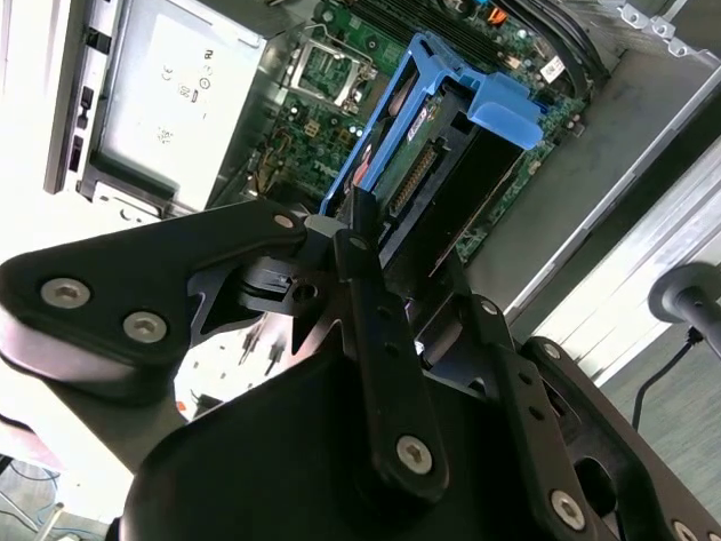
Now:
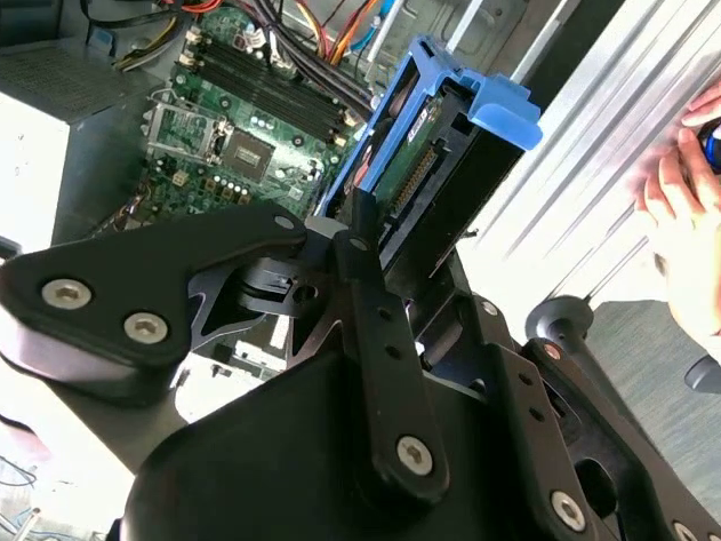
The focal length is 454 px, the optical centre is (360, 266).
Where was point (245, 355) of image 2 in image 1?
hidden
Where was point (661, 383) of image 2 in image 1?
[701, 375]
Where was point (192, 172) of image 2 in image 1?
[324, 122]
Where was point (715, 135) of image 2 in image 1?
out of view
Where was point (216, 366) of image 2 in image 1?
hidden
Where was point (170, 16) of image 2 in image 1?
out of view
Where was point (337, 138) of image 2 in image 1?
hidden
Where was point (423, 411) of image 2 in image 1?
on the gripper
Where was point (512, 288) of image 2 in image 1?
[642, 254]
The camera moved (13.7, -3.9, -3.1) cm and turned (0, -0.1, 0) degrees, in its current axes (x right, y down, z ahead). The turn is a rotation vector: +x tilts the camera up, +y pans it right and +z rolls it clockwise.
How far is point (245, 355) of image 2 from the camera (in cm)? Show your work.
Match in image 1: hidden, so can't triangulate
Depth: about 43.3 cm
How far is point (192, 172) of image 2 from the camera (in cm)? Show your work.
Match in image 1: (324, 122)
Lens distortion: small
Corrected for the turn = (324, 122) rotated by (0, 0.1, 0) degrees = (325, 122)
Disparity in x = 325 - 192 = 133 px
Pixels from centre = 325 - 360 = -35 px
Depth = (focal length * move right - pixels from centre * move ahead) / disparity = (454 * 13.7 - (-35) * (-3.1)) / 133 = (6219.8 - 108.5) / 133 = 6111.3 / 133 = 45.9 cm
